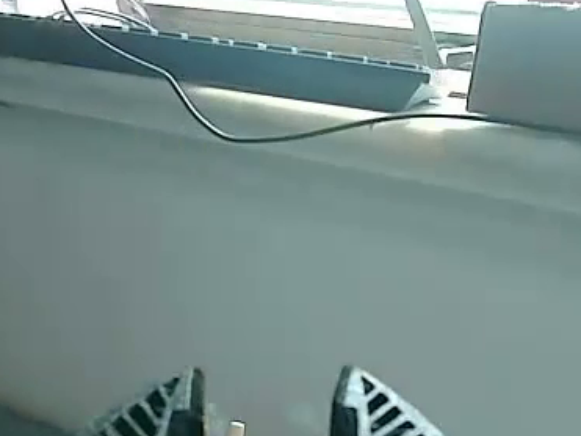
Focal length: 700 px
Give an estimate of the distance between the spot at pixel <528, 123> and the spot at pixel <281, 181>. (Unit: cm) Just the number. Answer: 14.3
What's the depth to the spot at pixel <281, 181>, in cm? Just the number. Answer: 41.8
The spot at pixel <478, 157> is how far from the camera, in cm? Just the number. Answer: 33.8
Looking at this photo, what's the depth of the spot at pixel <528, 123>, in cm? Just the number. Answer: 33.7
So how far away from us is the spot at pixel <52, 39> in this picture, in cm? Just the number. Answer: 42.4
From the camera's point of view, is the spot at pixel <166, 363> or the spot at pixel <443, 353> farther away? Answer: spot at pixel <166, 363>
